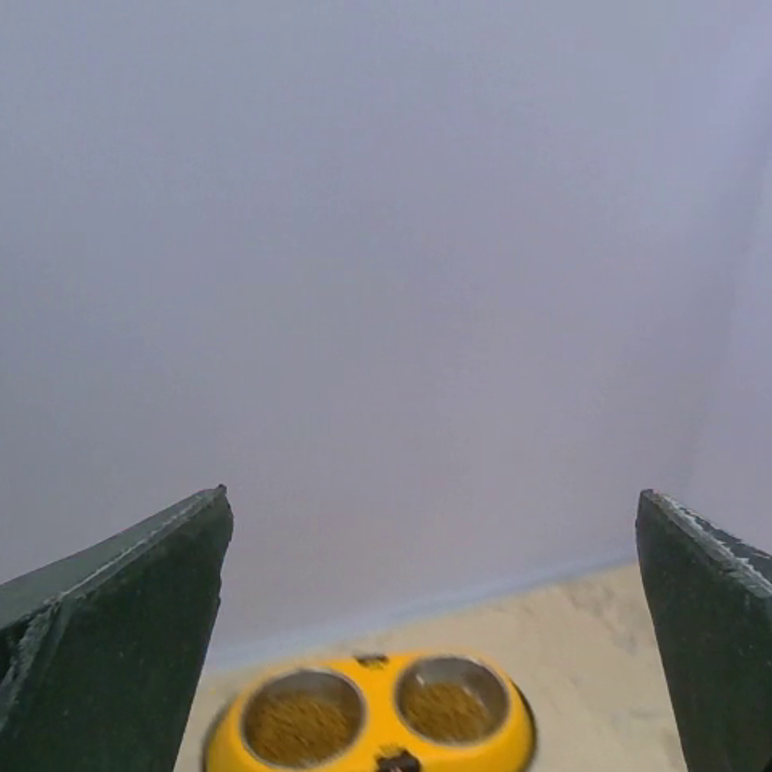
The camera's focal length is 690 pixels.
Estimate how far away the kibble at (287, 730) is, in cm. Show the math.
Physical span ≈ 11.2 cm
Edges: (246, 730), (349, 730)
Apparent span = 349 - 246 = 103 px
Depth = focal length * physical span / apparent span = 690 * 11.2 / 103 = 75.0 cm
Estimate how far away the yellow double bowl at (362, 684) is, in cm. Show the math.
Physical span ≈ 34.3 cm
Edges: (227, 712), (528, 712)
Apparent span = 528 - 227 = 301 px
Depth = focal length * physical span / apparent span = 690 * 34.3 / 301 = 78.6 cm
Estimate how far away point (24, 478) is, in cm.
71.0
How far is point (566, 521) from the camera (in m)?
1.10
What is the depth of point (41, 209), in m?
0.63
